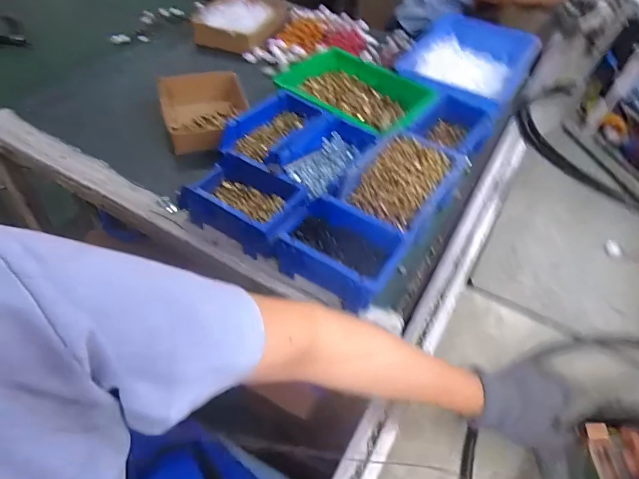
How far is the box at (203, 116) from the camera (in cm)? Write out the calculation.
Opposite edges: (160, 106), (248, 106)
Actual size ≈ 15.8 cm
Size in pixels = 248 - 160 = 88 px
Focal length ≈ 430 px
Distance from the camera = focal length × actual size / size in pixels = 430 × 15.8 / 88 = 77.2 cm
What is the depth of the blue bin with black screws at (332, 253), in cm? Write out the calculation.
Opposite edges: (286, 229), (385, 286)
Actual size ≈ 14.6 cm
Size in pixels = √((385 - 286)² + (286 - 229)²) = 114 px
Distance from the camera = focal length × actual size / size in pixels = 430 × 14.6 / 114 = 55.1 cm
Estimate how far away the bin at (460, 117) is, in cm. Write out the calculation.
Opposite edges: (427, 111), (488, 138)
Actual size ≈ 11.3 cm
Size in pixels = √((488 - 427)² + (138 - 111)²) = 67 px
Distance from the camera = focal length × actual size / size in pixels = 430 × 11.3 / 67 = 72.5 cm
